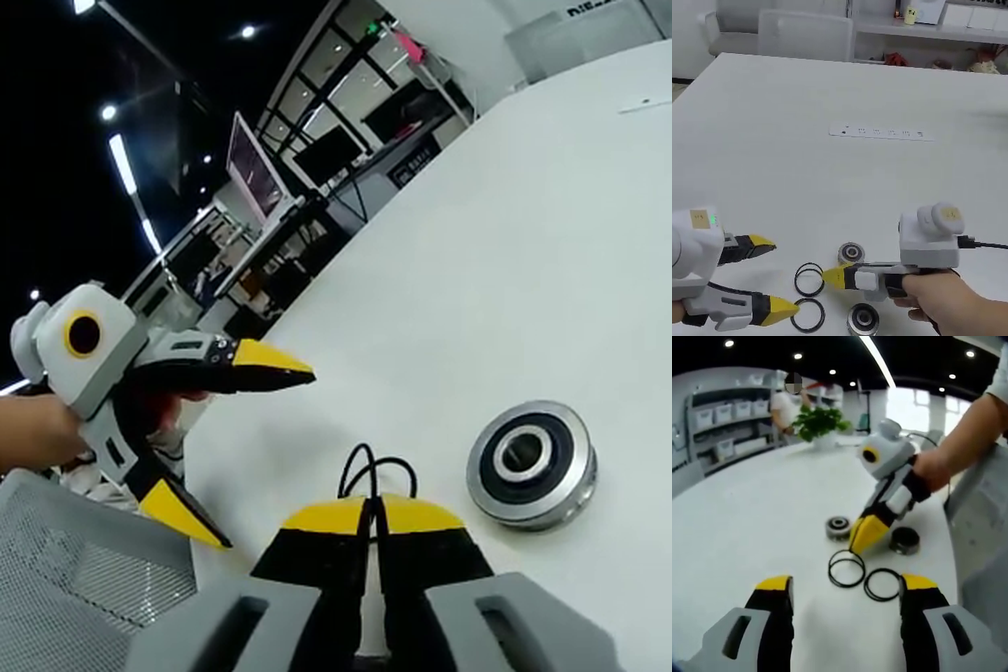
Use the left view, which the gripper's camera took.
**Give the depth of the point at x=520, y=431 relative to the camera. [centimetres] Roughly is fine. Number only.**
9

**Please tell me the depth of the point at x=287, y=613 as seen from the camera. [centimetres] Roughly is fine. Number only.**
5

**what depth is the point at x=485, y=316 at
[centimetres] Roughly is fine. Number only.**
18

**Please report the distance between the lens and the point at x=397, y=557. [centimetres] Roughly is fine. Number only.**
7

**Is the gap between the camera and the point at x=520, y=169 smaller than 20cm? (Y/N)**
N

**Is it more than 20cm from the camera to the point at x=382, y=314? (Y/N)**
Y

